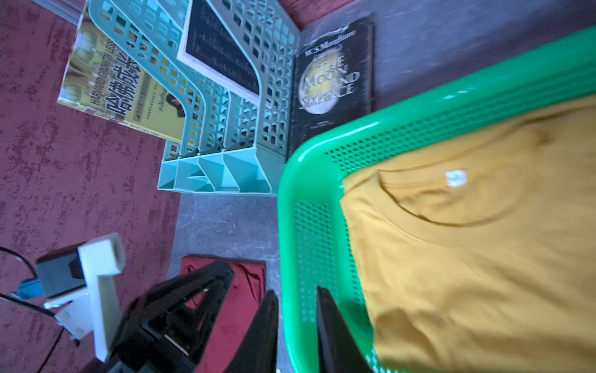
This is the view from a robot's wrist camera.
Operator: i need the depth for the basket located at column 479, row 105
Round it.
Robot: 18 cm
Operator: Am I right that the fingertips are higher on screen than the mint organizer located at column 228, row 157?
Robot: no
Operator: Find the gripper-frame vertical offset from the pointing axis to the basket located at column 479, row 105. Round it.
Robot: up 6 cm
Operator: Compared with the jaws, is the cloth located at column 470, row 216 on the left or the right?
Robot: right
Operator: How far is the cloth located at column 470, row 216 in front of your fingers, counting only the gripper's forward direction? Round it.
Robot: 12 cm
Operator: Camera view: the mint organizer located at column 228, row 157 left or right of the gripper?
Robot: left
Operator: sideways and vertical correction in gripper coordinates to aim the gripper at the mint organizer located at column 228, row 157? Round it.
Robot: left 13 cm, down 5 cm
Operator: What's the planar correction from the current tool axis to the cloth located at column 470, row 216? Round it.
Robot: right 18 cm, down 4 cm
